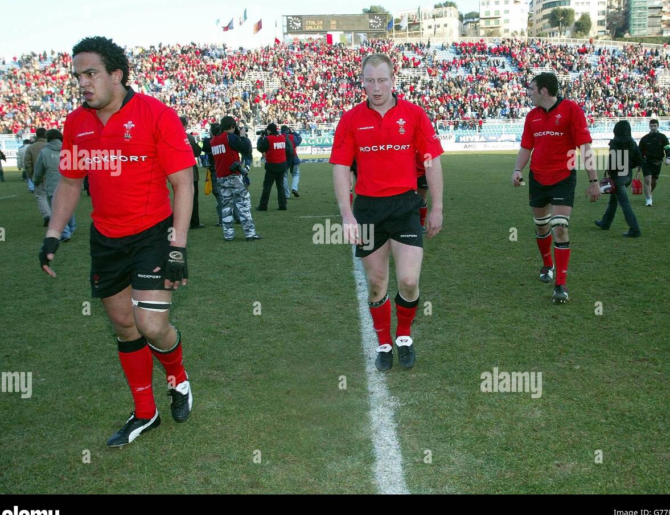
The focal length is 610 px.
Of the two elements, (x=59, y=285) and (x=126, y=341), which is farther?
(x=59, y=285)

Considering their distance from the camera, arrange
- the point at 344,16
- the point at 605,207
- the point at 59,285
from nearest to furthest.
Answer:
the point at 59,285 → the point at 605,207 → the point at 344,16

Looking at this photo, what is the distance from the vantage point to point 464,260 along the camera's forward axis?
9.36 metres

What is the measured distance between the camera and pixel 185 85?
162 ft

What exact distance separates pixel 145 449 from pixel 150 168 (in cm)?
183

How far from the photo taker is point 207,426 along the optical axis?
4.23m

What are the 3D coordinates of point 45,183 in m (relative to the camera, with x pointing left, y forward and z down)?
(6.37, 13.41, -1.62)

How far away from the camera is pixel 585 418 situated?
413 cm

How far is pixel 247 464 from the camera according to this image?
12.2 feet

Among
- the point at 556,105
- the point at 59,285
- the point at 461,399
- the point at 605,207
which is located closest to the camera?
the point at 461,399

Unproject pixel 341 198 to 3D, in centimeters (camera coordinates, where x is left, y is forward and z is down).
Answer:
(-5, 480, -47)

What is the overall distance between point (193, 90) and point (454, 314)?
46.4 meters

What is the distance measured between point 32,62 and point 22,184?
30107mm

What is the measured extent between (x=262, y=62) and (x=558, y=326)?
51919 millimetres

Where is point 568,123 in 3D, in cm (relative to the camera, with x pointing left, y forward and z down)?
(-272, 703, -155)

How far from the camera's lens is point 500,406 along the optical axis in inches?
172

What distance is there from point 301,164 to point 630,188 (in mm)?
18202

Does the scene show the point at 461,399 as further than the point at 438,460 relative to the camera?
Yes

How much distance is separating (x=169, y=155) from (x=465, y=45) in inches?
2302

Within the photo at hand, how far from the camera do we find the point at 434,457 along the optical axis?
3.69 metres

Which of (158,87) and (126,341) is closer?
(126,341)

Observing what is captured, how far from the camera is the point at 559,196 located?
23.5ft

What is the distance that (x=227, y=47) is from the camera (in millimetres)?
57496
